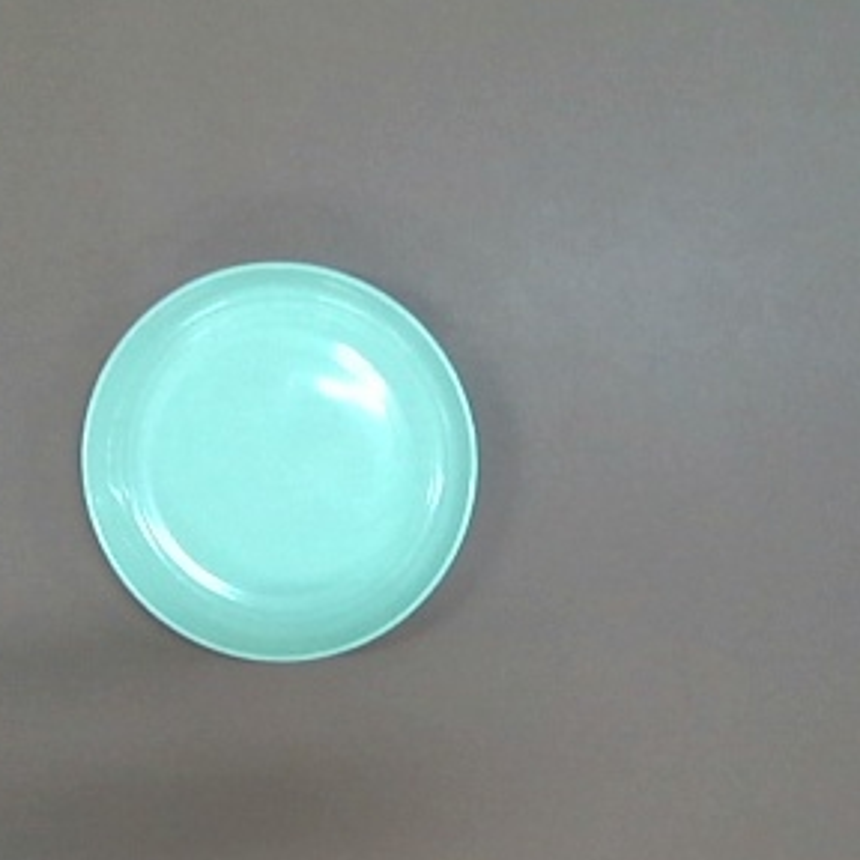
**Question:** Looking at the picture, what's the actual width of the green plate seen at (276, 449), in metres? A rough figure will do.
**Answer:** Looks like 0.20 m.

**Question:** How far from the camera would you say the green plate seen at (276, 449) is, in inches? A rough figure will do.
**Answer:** I'd say 24 in.

